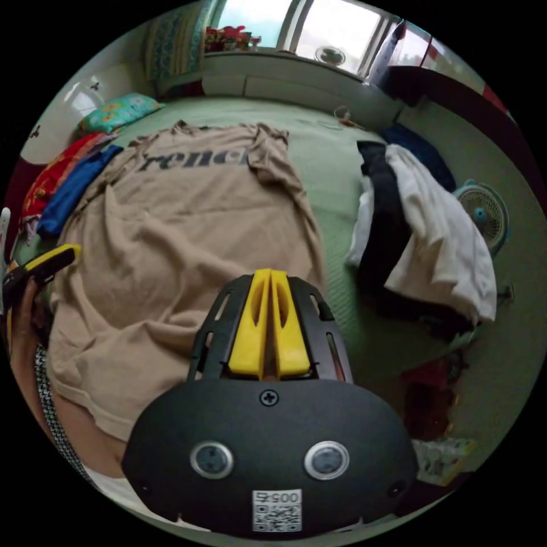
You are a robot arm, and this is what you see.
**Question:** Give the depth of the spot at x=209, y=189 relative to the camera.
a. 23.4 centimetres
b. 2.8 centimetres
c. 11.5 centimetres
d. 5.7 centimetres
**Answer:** a.

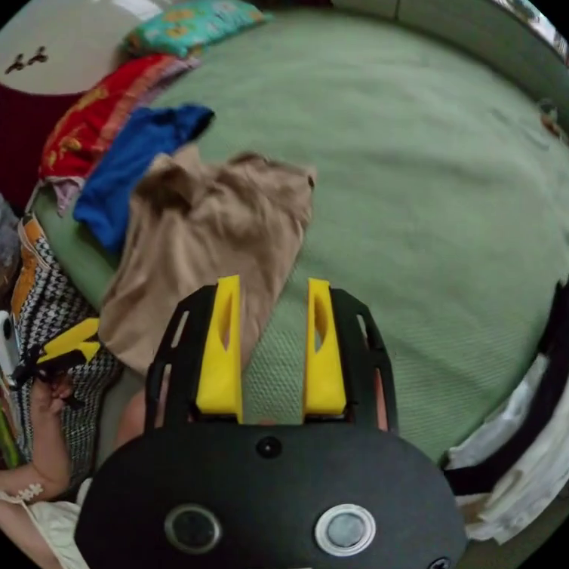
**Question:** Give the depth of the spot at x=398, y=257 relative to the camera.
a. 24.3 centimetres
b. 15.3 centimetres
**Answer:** a.

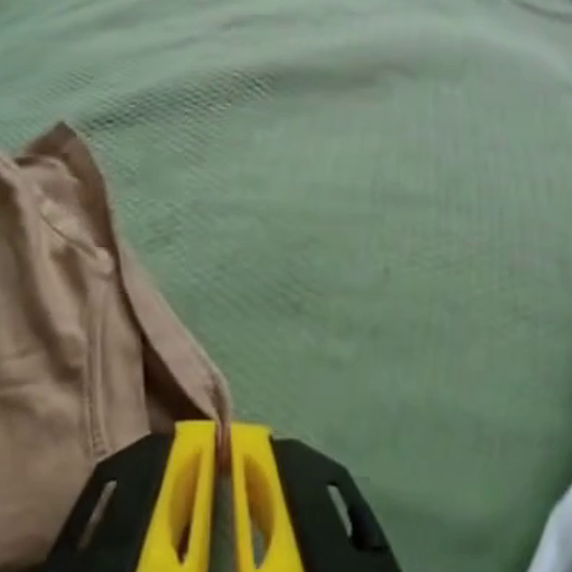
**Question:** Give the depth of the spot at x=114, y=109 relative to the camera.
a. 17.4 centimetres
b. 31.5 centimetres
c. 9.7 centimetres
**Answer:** b.

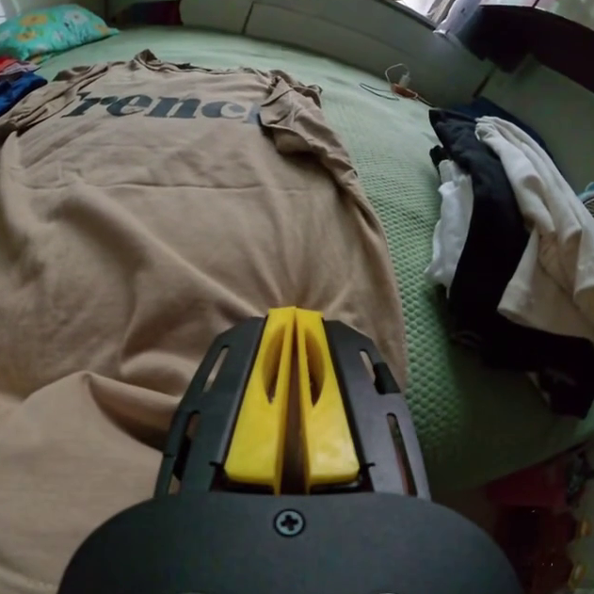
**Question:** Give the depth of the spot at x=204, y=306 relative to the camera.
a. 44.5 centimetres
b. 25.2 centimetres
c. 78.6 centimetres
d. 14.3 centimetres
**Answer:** d.

